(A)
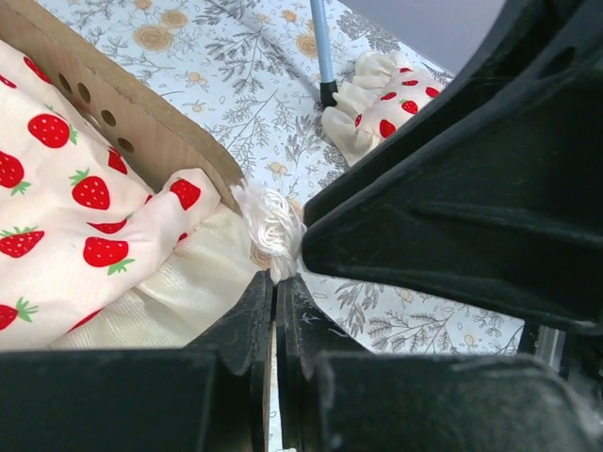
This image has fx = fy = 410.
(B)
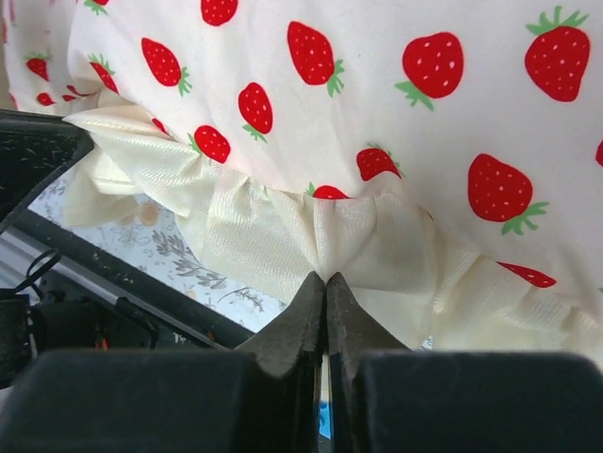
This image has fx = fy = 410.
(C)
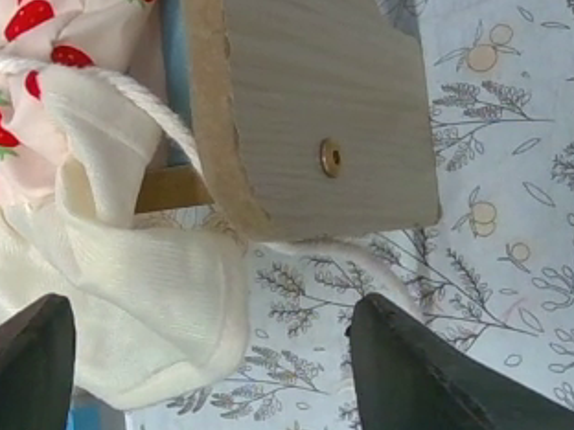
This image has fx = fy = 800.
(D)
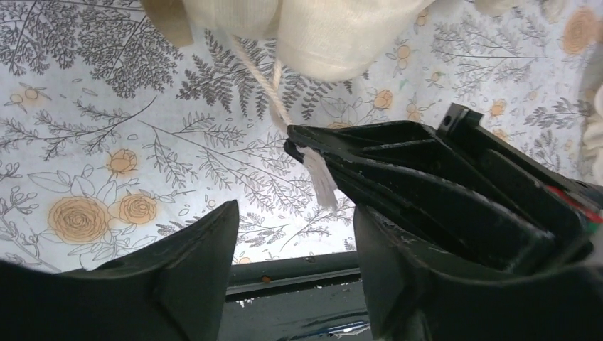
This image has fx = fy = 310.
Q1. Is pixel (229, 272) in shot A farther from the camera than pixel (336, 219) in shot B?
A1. yep

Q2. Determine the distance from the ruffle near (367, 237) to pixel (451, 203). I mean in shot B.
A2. 3.1 centimetres

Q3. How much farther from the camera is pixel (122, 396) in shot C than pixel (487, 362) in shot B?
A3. 22.9 centimetres

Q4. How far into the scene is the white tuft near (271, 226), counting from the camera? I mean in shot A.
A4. 12.4 centimetres

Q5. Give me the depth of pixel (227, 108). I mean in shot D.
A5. 23.7 centimetres

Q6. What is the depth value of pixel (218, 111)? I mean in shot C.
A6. 19.6 centimetres

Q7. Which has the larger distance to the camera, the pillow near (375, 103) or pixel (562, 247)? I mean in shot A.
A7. the pillow near (375, 103)

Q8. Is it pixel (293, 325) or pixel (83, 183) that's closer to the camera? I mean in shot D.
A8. pixel (83, 183)

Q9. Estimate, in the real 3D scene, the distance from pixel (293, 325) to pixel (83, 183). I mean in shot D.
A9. 23.8 centimetres

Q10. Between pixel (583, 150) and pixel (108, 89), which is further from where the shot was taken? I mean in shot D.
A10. pixel (583, 150)

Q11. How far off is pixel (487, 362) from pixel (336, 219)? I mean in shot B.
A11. 11.3 centimetres

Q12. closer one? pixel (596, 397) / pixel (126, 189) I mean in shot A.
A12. pixel (126, 189)

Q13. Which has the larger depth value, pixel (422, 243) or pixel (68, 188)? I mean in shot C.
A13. pixel (422, 243)

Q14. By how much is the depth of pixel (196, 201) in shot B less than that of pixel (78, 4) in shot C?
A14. 4.6 centimetres

